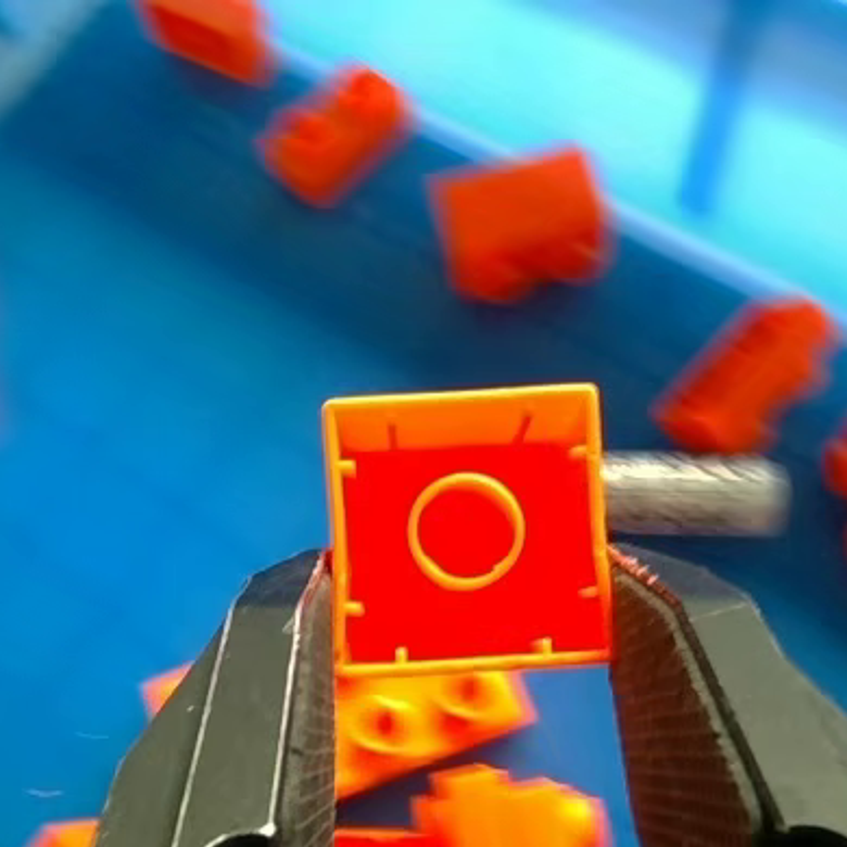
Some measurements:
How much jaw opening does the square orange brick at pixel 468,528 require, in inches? 1.2 inches.
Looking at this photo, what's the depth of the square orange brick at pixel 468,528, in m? 0.100 meters.
